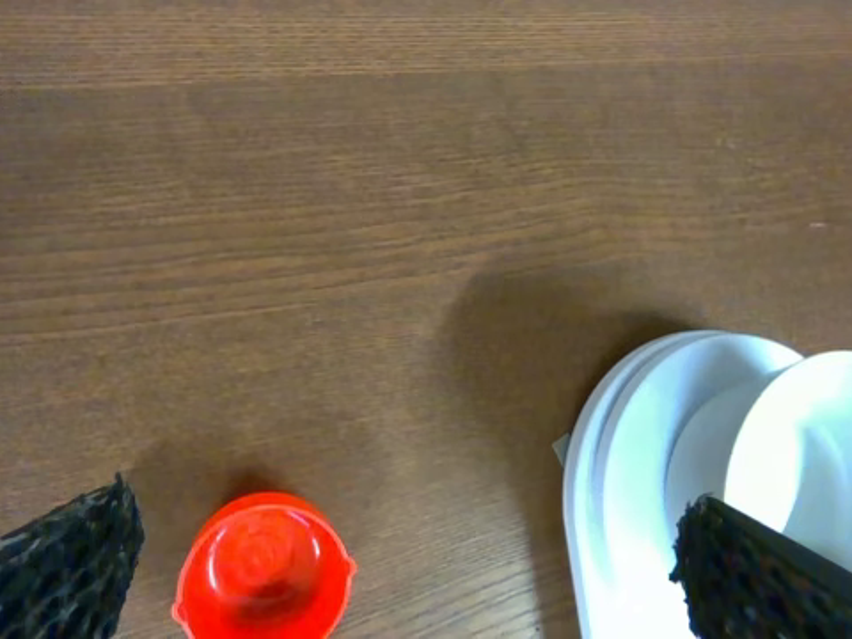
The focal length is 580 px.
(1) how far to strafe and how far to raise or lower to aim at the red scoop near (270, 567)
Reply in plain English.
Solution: 5.7 centimetres to the left and 11.0 centimetres down to line up with the red scoop near (270, 567).
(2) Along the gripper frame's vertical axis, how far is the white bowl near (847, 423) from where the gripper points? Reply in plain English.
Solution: The gripper's vertical error to the white bowl near (847, 423), expressed in its own frame, is 7.3 centimetres down.
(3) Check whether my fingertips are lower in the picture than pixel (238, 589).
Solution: No.
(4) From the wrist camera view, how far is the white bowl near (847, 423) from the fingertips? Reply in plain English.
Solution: About 23.4 centimetres.
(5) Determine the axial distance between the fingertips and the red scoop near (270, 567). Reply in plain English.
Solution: Approx. 8.6 centimetres.
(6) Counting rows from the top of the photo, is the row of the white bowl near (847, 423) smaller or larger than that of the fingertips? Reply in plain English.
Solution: The row number is smaller for the white bowl near (847, 423).
